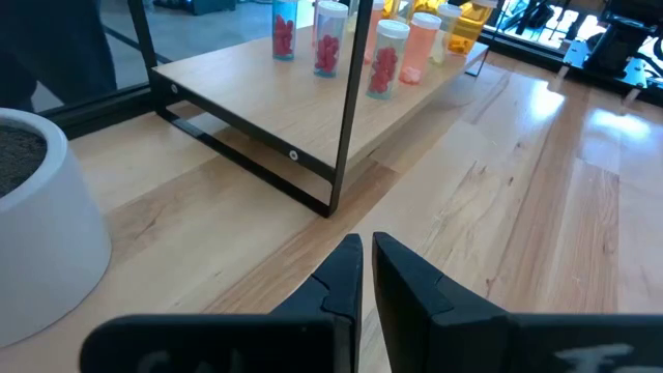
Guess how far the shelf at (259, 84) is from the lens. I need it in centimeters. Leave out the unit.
28.4
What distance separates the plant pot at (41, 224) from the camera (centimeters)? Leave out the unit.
13.7
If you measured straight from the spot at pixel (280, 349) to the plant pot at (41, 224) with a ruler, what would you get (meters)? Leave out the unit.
0.153
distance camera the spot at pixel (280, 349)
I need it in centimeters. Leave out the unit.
3.5
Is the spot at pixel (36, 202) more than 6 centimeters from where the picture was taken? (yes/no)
Yes
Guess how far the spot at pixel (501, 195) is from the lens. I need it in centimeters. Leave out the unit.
29.4
